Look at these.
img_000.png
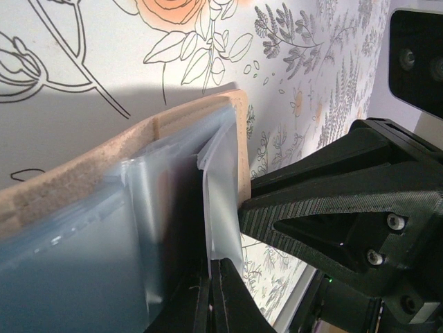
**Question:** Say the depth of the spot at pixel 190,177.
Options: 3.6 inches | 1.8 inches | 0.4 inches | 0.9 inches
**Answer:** 3.6 inches

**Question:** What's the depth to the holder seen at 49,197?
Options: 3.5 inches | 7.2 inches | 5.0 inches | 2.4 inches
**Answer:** 2.4 inches

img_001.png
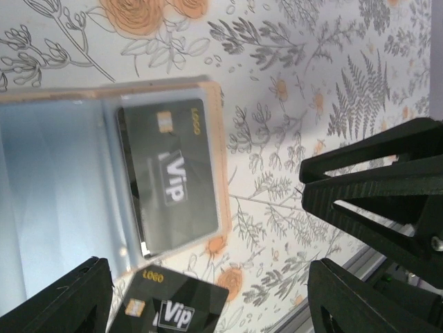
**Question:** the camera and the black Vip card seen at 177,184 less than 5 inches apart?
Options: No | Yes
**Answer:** No

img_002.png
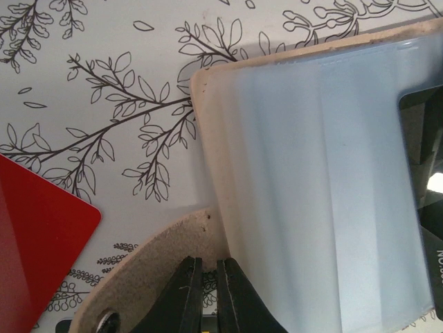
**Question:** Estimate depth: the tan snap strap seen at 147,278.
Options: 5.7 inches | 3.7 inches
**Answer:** 3.7 inches

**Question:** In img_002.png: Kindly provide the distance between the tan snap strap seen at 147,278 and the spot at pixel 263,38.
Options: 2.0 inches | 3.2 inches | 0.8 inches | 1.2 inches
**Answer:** 3.2 inches

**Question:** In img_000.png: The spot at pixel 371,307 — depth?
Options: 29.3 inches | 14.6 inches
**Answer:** 14.6 inches

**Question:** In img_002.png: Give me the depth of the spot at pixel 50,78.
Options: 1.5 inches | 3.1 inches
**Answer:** 3.1 inches

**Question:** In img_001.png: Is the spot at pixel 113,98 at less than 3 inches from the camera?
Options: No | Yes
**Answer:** No

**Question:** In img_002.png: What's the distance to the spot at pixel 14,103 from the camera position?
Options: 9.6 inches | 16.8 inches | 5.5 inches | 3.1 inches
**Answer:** 3.1 inches

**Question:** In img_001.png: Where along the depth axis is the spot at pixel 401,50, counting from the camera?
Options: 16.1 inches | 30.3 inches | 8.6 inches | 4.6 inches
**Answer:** 16.1 inches

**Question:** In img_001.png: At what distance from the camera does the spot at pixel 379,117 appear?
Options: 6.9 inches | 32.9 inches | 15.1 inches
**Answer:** 15.1 inches

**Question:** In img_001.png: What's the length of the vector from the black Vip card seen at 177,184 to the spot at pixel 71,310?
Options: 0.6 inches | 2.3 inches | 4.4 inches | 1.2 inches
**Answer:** 4.4 inches

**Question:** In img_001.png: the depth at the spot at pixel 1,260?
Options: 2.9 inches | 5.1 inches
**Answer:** 5.1 inches

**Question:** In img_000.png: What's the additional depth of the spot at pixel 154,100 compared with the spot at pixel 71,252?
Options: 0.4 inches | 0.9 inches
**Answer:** 0.9 inches

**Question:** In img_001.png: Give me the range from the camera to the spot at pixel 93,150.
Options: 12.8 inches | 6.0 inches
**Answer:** 6.0 inches

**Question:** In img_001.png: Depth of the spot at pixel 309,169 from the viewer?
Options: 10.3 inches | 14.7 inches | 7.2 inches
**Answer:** 7.2 inches

